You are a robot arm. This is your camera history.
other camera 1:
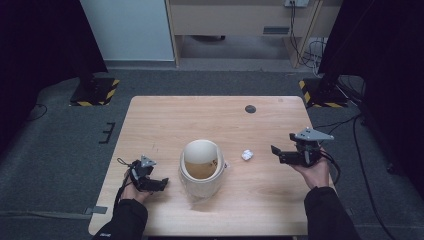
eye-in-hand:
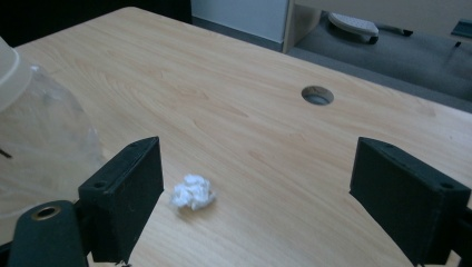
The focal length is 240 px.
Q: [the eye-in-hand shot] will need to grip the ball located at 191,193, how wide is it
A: Approximately 3.8 cm.
